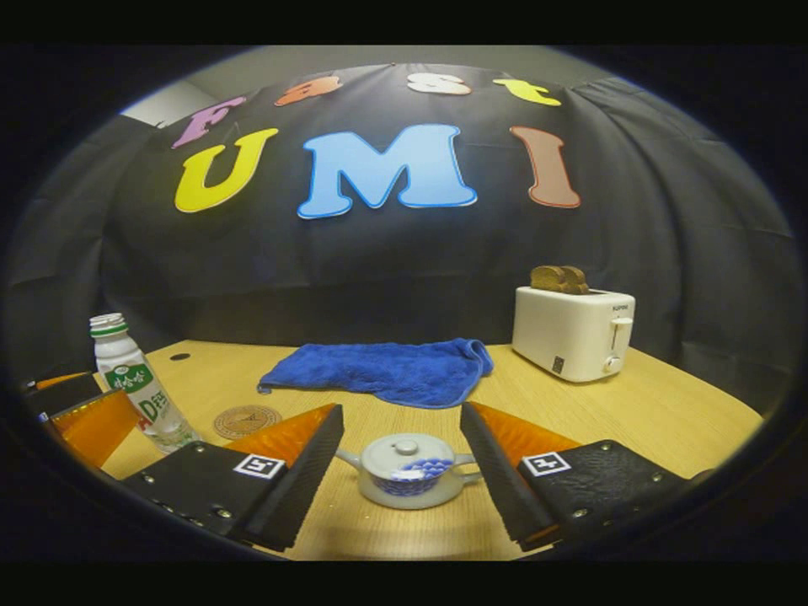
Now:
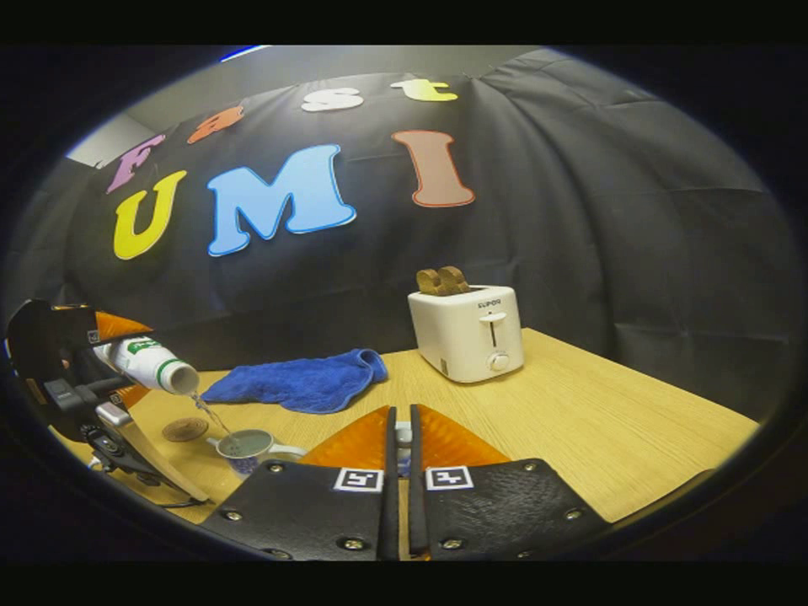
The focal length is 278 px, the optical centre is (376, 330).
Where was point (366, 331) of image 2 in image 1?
[460, 320]
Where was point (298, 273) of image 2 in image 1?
[402, 249]
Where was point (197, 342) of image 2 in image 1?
[260, 312]
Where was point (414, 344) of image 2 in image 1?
[508, 338]
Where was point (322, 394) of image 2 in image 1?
[428, 385]
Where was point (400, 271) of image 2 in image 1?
[505, 263]
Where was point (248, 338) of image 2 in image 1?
[328, 311]
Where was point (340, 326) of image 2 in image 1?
[436, 311]
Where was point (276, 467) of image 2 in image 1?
on the gripper
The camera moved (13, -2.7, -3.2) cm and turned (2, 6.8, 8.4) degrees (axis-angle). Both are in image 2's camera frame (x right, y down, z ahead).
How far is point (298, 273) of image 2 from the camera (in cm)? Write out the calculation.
In image 1: (402, 249)
Lens distortion: too large to triangulate
Depth ~ 57.7 cm
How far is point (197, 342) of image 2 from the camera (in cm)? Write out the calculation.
In image 1: (260, 312)
Lens distortion: too large to triangulate
Depth ~ 64.2 cm
